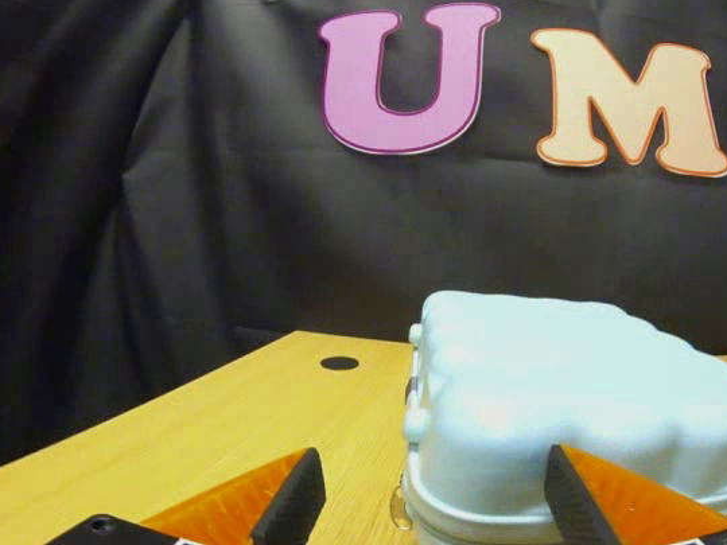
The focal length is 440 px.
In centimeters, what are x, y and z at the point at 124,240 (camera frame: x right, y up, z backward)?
(-48.4, 7.1, -76.9)

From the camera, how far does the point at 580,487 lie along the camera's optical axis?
10.2 centimetres

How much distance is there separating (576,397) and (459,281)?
51.7 centimetres

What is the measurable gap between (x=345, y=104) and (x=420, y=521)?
2.163 feet

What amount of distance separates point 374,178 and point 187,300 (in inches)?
17.15

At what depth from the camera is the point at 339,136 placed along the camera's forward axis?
26.06 inches

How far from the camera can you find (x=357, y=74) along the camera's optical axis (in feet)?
2.096

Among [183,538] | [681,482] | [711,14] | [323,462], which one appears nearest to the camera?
[183,538]

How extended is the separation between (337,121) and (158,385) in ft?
2.233

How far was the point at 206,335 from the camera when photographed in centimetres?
78.2

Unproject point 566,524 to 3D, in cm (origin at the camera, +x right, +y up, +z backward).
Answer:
(5.8, -9.0, -10.1)

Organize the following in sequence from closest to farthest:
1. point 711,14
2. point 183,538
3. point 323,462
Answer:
point 183,538
point 323,462
point 711,14

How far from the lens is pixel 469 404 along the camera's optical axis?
150 mm

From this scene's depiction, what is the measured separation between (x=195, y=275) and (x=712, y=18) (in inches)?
44.88

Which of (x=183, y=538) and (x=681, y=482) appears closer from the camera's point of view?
(x=183, y=538)

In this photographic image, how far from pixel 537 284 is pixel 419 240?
0.201 meters

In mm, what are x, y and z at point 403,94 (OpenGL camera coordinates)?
(53, 318, -626)

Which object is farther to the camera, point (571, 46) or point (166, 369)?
point (166, 369)

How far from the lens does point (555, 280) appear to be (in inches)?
24.06

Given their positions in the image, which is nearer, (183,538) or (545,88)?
(183,538)

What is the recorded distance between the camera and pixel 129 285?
0.778 meters

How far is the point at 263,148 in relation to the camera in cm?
70.4

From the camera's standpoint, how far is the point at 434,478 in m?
0.147
